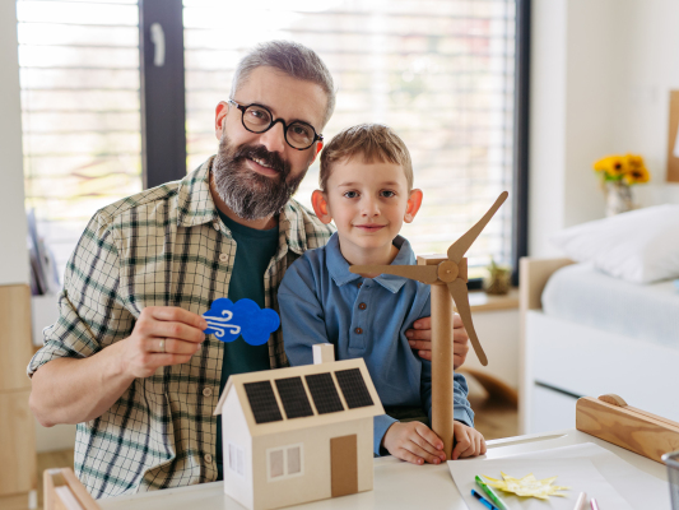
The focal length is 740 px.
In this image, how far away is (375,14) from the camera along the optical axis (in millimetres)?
3195

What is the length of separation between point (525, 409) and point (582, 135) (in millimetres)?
1283

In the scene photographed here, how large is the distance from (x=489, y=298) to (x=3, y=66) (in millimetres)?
2192

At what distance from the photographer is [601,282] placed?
2510 millimetres

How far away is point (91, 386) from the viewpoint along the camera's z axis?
1181 mm

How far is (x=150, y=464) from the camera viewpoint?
1.24 m

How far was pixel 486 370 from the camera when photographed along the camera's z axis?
11.1 feet

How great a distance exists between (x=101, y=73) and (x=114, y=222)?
1.71m

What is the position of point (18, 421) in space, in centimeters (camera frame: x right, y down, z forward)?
(-101, 53, 233)

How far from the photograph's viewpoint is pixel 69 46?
2.74m

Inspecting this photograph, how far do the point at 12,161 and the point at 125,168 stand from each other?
636 millimetres

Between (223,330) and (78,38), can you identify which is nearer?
(223,330)

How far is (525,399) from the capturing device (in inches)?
112

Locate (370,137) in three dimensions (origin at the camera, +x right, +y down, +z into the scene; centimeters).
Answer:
(5, -20, 127)

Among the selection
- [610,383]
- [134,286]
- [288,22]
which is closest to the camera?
[134,286]

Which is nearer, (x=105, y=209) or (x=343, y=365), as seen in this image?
(x=343, y=365)

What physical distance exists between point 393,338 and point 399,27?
7.55ft

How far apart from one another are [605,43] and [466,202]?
92cm

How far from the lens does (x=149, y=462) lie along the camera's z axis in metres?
1.25

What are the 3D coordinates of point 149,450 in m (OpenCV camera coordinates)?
(-0.32, 0.33, 1.26)

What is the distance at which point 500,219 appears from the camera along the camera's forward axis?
359 cm

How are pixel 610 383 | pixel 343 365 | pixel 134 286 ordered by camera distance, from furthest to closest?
pixel 610 383 > pixel 134 286 > pixel 343 365
